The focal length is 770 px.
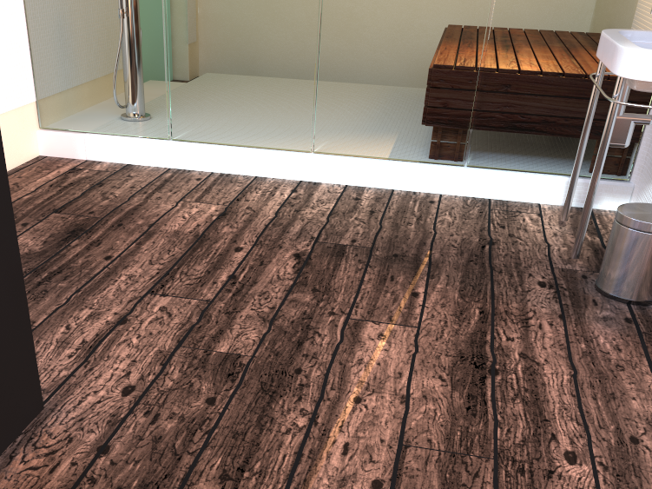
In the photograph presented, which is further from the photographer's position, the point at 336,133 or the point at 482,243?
the point at 336,133

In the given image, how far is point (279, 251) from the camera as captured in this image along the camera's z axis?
277cm

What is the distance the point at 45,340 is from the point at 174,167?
1.72 m

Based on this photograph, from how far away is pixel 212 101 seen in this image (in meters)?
3.55

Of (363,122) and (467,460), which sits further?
(363,122)

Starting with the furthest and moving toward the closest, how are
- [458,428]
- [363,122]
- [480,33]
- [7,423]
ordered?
[363,122], [480,33], [458,428], [7,423]

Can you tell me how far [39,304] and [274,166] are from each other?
1.55 meters

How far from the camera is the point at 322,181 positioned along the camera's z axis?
3587mm

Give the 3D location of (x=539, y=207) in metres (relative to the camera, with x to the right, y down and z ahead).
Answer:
(0.92, -0.16, 3.41)

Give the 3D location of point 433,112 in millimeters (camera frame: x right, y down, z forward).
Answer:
(461, -565, 3402)

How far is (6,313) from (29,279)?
0.92m

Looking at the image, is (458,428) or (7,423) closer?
(7,423)

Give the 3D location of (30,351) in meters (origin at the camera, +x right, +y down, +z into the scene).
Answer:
(-0.66, 0.24, 1.68)

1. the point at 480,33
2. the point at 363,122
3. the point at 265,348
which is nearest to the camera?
the point at 265,348

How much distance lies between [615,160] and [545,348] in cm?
144

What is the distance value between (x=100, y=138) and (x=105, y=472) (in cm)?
241

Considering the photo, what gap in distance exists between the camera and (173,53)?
3496mm

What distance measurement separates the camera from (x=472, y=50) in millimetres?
3279

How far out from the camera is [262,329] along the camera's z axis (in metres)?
2.21

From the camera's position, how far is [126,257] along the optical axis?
8.68ft

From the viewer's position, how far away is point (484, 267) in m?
2.73

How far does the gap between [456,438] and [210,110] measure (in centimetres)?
224

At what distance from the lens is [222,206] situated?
3205 millimetres
